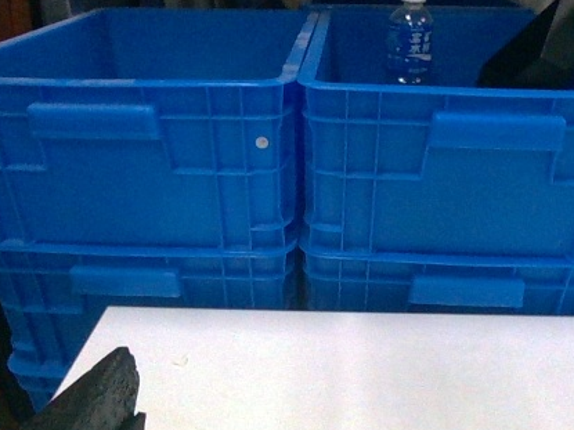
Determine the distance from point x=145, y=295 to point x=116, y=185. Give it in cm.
10.7 centimetres
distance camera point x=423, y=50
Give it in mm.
721 millimetres
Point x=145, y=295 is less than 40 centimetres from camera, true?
nope
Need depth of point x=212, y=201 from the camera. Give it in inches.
19.3 inches
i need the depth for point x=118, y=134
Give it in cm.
45.2 centimetres
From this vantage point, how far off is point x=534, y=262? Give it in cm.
48.8 centimetres
